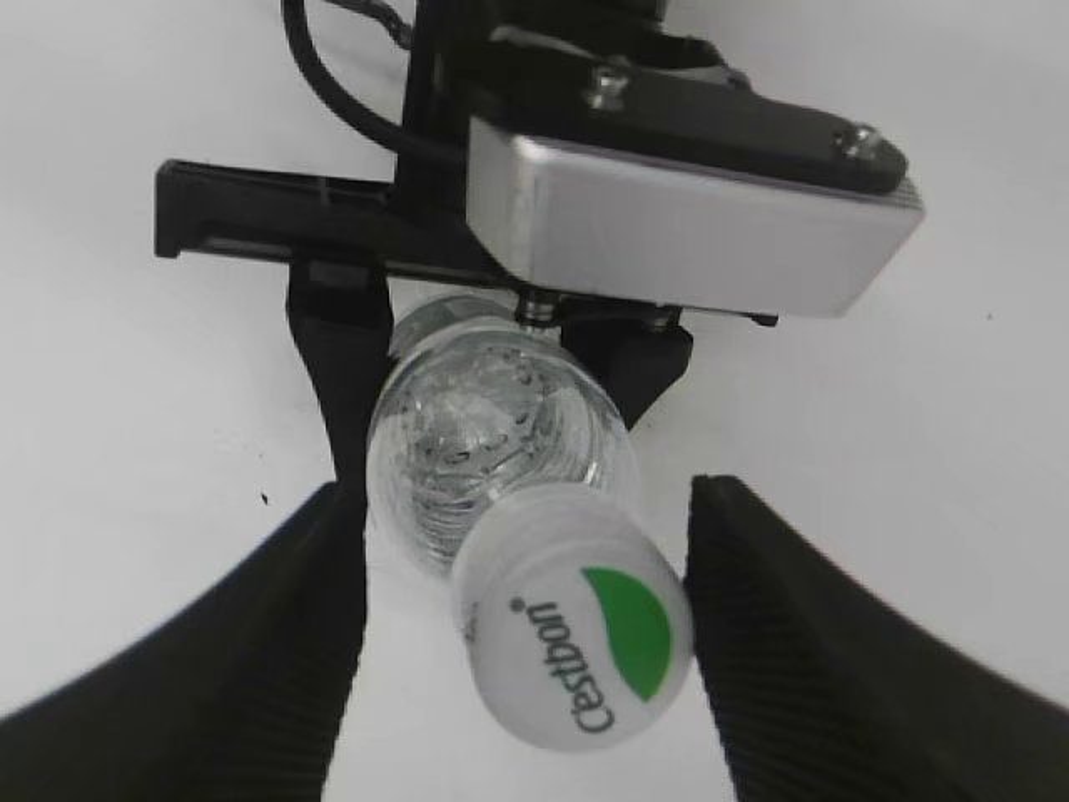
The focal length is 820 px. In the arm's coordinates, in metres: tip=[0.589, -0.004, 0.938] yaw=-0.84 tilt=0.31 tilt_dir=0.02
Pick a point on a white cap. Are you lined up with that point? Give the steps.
White cap: pixel (577, 642)
Where the gripper would land: (531, 542)
Gap right in the image ≈ 0.002 m
Gap up in the image ≈ -0.007 m
Image right, in the arm's axes = (cos(yaw), sin(yaw)) = (cos(-0.84), sin(-0.84)) = (0.667, -0.745)
Image up, in the arm's axes = (-sin(yaw), cos(yaw)) = (0.745, 0.667)
Move = gap right × image right + gap up × image up = 0.002 × (0.667, -0.745) + (-0.007) × (0.745, 0.667) = (-0.004, -0.006) m
Target = tip + move = (0.589, -0.004) + (-0.004, -0.006) = (0.585, -0.010) m
Distance to move = √((-0.004)² + (-0.006)²) = 0.007 m
Lined up (within 0.02 m)? 0.007 < 0.02, so yes
